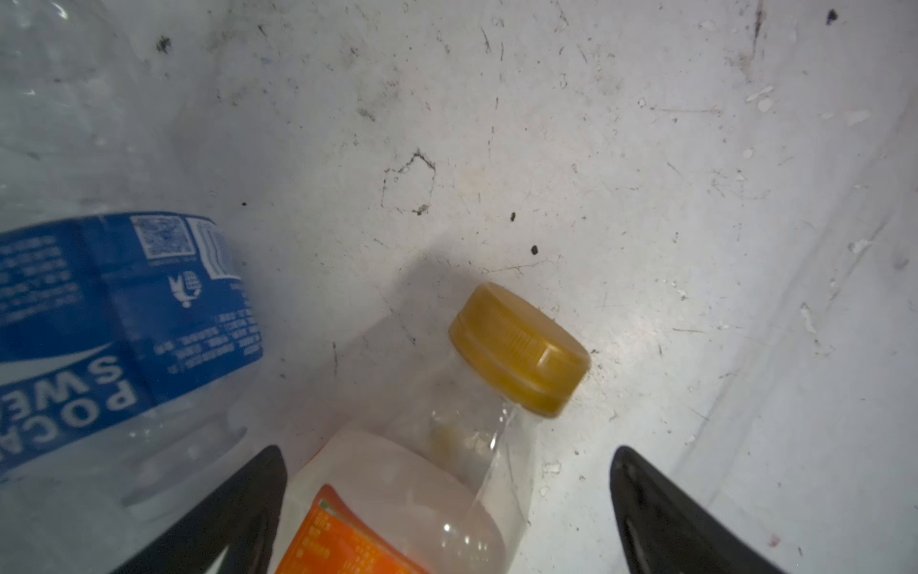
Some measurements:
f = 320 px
1. Please state where the plastic bottle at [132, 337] is relative to the camera as three numbers (x, y, z) in millimetres, using axes x right, y down, z forward.
(-78, 13, 79)
